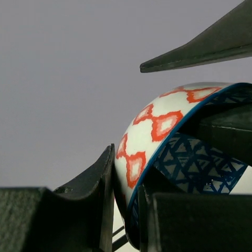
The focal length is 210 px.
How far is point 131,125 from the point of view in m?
0.115

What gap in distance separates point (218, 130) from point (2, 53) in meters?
0.504

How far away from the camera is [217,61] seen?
0.085 m

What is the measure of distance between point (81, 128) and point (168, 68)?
50.1cm

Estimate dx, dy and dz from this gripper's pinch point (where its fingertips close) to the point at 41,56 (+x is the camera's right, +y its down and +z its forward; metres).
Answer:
(-0.195, -0.177, 0.331)

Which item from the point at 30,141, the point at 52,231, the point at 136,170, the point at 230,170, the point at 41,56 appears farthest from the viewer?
the point at 30,141

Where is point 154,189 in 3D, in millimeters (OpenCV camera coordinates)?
(11, 23, 75)

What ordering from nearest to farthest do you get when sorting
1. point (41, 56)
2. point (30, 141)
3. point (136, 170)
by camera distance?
point (136, 170) < point (41, 56) < point (30, 141)

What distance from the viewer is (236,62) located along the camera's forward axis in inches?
26.39

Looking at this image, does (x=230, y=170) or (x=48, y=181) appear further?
(x=48, y=181)

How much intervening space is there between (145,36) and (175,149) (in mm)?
453

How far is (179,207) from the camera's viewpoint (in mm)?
31

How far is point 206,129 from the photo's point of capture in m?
0.091

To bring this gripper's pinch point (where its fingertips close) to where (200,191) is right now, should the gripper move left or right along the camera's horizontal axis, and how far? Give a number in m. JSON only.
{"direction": "right", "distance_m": 0.060}

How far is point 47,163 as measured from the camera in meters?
0.583

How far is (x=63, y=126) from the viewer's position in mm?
558

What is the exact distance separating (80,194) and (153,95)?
0.565 m

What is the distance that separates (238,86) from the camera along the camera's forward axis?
0.102m

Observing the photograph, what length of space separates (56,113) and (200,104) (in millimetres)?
499

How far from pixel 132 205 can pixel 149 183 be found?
0.055 ft

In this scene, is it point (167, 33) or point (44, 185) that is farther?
point (44, 185)

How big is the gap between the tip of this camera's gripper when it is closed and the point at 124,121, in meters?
0.464

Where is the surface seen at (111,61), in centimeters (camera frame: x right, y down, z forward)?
(-3.7, -16.8, 53.6)

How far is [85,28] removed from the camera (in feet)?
1.598

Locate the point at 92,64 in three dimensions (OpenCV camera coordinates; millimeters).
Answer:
(-84, -154, 524)

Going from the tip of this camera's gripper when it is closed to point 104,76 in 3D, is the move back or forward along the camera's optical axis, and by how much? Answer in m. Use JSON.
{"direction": "forward", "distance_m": 0.395}

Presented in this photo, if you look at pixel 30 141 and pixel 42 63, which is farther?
pixel 30 141
